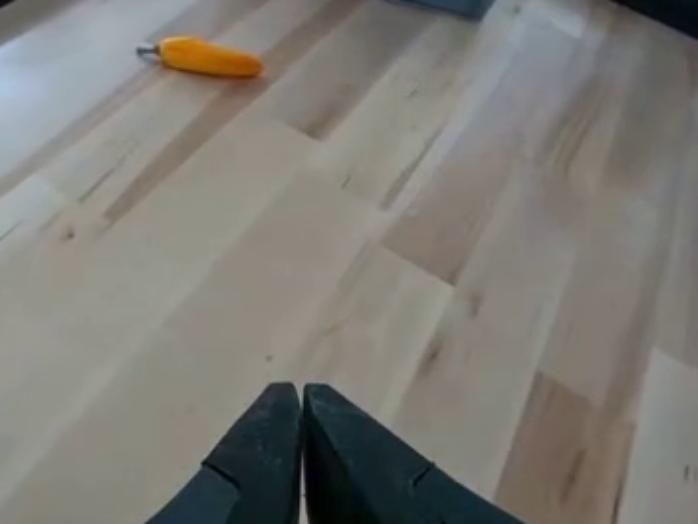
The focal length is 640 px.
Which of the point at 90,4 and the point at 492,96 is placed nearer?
the point at 90,4

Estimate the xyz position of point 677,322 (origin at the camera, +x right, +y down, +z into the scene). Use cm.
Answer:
(15.0, 2.9, 32.4)

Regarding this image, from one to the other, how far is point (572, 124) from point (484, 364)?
0.205 metres

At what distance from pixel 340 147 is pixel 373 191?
3.2 cm

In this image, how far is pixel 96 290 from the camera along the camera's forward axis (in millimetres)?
232

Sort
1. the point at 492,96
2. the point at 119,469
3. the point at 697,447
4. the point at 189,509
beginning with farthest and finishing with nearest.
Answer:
the point at 492,96, the point at 697,447, the point at 119,469, the point at 189,509

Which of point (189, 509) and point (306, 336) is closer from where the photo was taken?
point (189, 509)

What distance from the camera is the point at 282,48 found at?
37.5cm

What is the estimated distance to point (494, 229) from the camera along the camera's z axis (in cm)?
32.8

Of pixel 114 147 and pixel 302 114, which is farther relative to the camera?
pixel 302 114

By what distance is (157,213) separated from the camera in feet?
0.871

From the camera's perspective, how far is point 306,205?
11.72 inches

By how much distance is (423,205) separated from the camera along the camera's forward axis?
1.060ft

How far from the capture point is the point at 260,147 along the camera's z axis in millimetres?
314

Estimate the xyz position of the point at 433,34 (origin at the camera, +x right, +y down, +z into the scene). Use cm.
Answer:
(5.1, -14.5, 43.5)

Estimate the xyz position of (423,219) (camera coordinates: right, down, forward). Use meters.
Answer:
(0.033, -0.020, 0.316)

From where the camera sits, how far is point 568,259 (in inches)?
13.00

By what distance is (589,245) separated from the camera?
13.49 inches

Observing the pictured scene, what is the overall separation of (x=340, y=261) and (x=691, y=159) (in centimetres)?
26.0

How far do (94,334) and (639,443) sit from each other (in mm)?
216

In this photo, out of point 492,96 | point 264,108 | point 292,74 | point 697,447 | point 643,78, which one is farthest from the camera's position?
point 643,78

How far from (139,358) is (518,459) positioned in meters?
0.144

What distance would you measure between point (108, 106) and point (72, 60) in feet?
0.126
